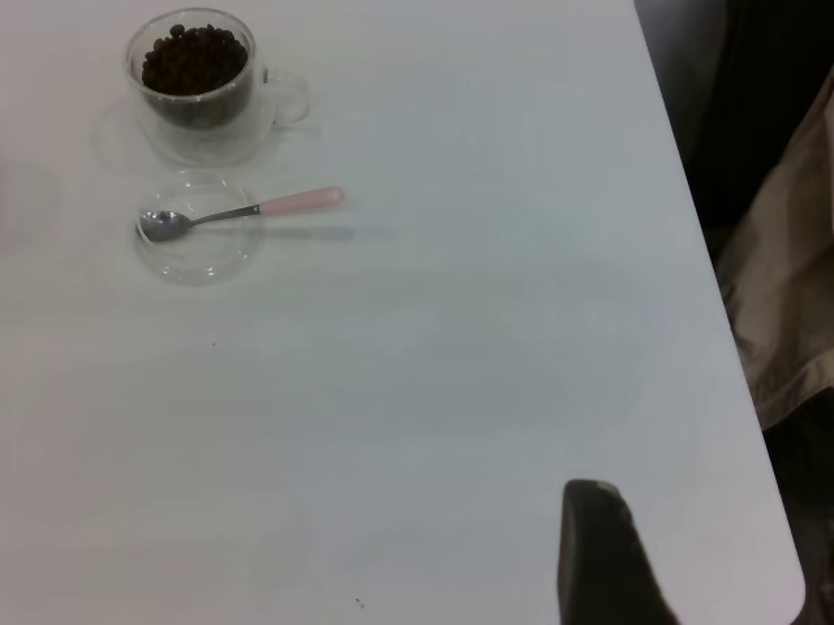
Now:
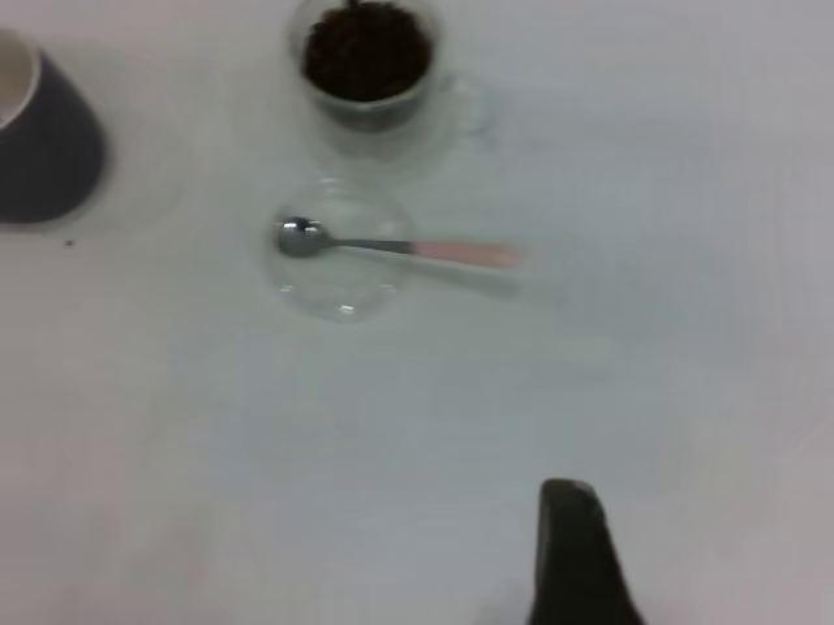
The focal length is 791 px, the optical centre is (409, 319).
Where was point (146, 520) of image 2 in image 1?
[56, 472]
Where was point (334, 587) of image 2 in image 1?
[237, 491]
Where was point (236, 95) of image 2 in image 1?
[88, 127]
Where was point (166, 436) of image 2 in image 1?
[64, 402]
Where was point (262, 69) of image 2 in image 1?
[108, 105]
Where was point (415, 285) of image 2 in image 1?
[268, 246]
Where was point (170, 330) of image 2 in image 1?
[55, 316]
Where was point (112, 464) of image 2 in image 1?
[18, 433]
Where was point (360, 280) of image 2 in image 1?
[220, 250]
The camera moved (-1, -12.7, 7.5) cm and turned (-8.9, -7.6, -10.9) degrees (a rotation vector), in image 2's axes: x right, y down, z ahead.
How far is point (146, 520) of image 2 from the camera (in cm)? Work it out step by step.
Match in image 1: (56, 472)
Lens distortion: small
With the camera's turn undone = (56, 472) rotated by (8.9, 7.6, 10.9) degrees = (169, 288)
Shift in y = 288 - 520 = -232 px
Pixels from centre = 288 - 319 = -31 px
Depth = (focal length × move down - pixels from centre × move ahead) / shift = (791 × (-12.7) - (-31) × 7.5) / (-232) = (-10045.7 - (-232.5)) / (-232) = -9813.2 / (-232) = 42.3 cm
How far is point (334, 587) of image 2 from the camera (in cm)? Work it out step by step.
Match in image 1: (237, 491)
Lens distortion: small
With the camera's turn undone = (237, 491) rotated by (8.9, 7.6, 10.9) degrees = (329, 340)
Shift in y = 340 - 587 = -247 px
Pixels from centre = 340 - 319 = 21 px
Depth = (focal length × move down - pixels from centre × move ahead) / shift = (791 × (-12.7) - 21 × 7.5) / (-247) = (-10045.7 - 157.5) / (-247) = -10203.2 / (-247) = 41.3 cm
